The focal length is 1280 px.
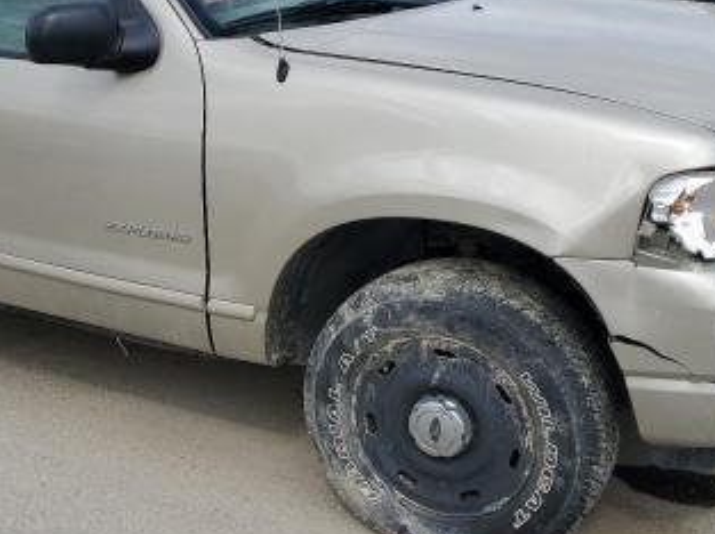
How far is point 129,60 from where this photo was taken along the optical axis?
342cm

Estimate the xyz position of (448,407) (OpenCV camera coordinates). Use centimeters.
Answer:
(23, 35, 322)

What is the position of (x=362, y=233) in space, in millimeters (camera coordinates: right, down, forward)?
(11, -88, 3439)

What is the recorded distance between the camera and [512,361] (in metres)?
3.11

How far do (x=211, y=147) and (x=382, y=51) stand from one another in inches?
19.9

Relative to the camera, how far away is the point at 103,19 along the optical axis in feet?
10.8

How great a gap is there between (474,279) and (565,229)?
325 millimetres

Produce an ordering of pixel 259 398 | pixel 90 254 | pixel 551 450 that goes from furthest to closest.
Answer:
pixel 259 398 → pixel 90 254 → pixel 551 450

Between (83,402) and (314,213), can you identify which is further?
(83,402)

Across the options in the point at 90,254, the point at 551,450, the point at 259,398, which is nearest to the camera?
the point at 551,450

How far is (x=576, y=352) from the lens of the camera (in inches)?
121

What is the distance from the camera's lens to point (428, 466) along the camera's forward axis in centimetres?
330

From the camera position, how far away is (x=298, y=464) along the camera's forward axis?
3891 mm

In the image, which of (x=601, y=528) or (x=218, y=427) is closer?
(x=601, y=528)

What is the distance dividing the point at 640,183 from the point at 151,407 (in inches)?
80.4

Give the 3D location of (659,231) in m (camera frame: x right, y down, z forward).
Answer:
(0.65, -0.08, 2.88)

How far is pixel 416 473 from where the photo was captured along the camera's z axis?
10.9 feet

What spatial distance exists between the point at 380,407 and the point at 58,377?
165 centimetres

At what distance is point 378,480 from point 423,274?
57 centimetres

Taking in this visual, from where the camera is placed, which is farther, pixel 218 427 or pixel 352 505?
pixel 218 427

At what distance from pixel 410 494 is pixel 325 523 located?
1.02ft

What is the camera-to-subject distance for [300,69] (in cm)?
327

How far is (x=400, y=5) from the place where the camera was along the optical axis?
12.7ft
